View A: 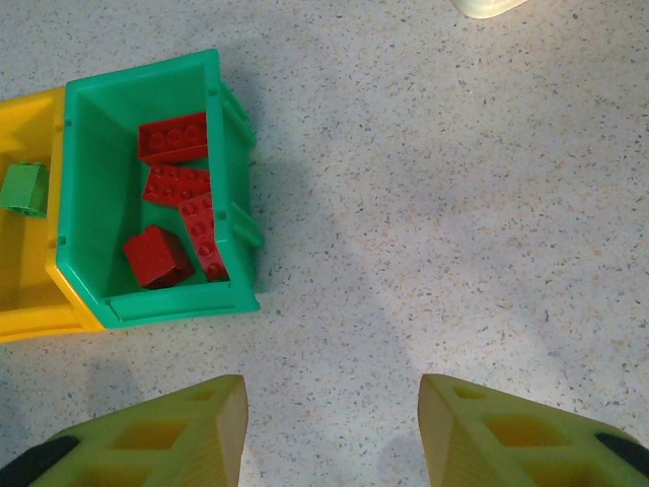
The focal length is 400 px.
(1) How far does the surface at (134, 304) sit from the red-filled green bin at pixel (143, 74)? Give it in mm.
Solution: Around 167 mm.
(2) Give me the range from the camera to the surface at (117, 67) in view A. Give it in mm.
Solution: Around 392 mm.
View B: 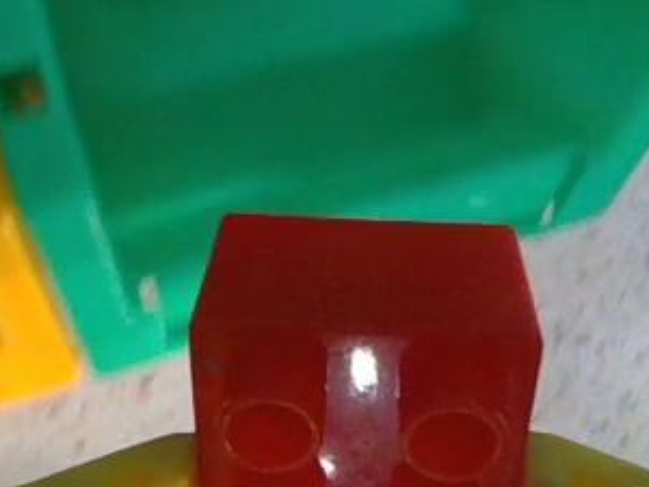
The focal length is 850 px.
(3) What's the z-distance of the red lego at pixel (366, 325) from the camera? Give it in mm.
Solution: Around 74 mm.
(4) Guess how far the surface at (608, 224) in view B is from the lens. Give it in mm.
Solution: Around 233 mm.
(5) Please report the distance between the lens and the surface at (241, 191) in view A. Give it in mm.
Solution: Around 304 mm.
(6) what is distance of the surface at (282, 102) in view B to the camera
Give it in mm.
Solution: Around 201 mm.
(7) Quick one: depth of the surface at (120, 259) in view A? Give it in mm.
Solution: Around 306 mm.
